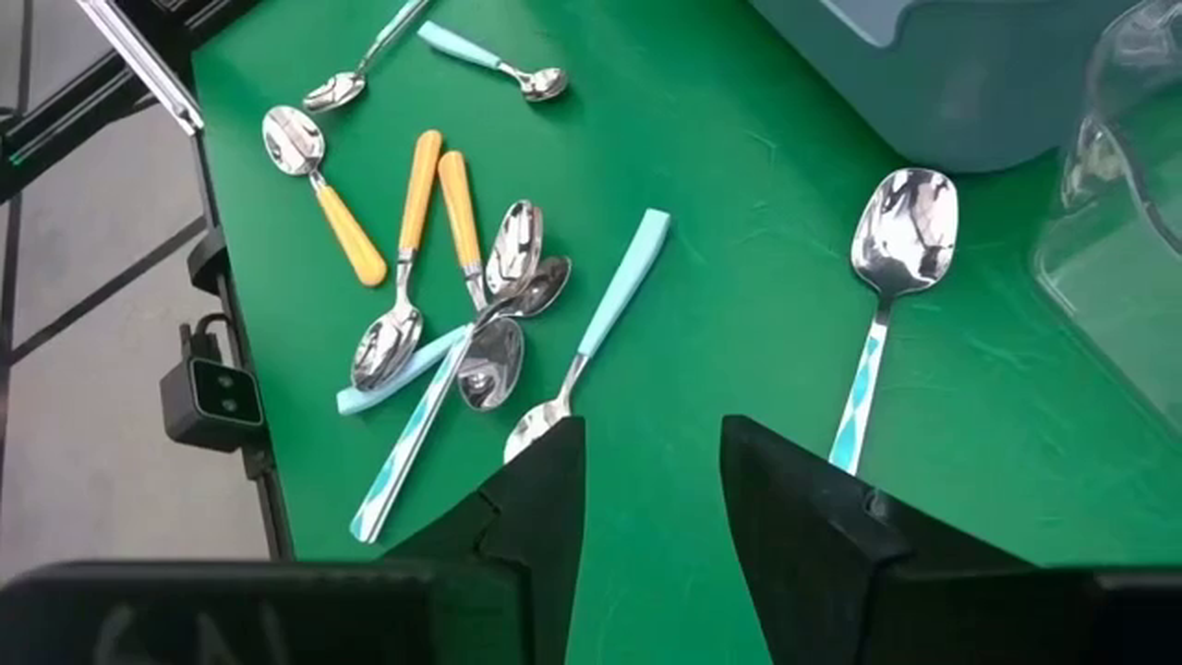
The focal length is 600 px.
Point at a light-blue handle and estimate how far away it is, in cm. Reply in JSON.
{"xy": [654, 224], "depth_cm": 31.8}
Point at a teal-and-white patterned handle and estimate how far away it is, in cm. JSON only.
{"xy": [366, 523], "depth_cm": 30.8}
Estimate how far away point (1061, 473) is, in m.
0.227
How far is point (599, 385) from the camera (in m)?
0.305
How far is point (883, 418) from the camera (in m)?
0.255
